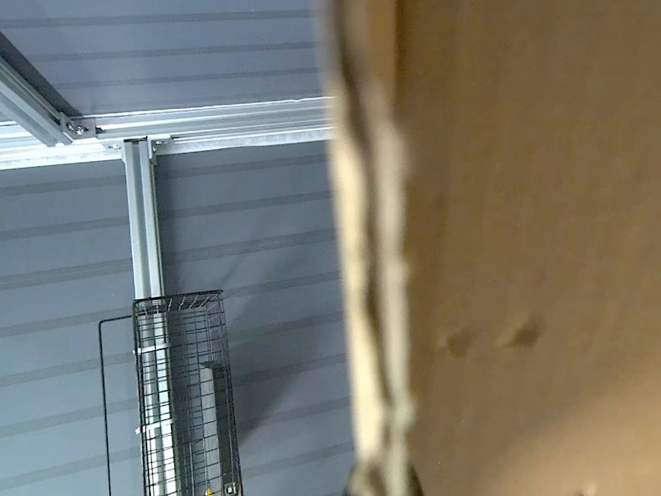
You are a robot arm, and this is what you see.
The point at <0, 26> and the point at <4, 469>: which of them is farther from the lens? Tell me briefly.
The point at <4, 469> lies farther out.

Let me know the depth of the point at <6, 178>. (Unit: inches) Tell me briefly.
Somewhere near 25.4 in.

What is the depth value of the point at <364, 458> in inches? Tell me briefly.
About 3.5 in from the camera.

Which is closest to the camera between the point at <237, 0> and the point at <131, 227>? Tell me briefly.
The point at <237, 0> is closest.

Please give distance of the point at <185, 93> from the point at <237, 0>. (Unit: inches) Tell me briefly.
Approximately 7.5 in.

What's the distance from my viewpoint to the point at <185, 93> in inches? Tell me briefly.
About 24.0 in.

